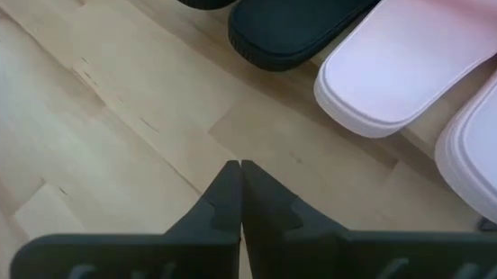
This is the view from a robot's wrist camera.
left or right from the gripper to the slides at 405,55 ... right
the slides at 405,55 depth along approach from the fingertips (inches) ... 5.1
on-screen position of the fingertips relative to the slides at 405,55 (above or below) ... below
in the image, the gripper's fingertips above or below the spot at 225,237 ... above
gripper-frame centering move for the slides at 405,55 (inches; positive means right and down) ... [5.3, -1.0]
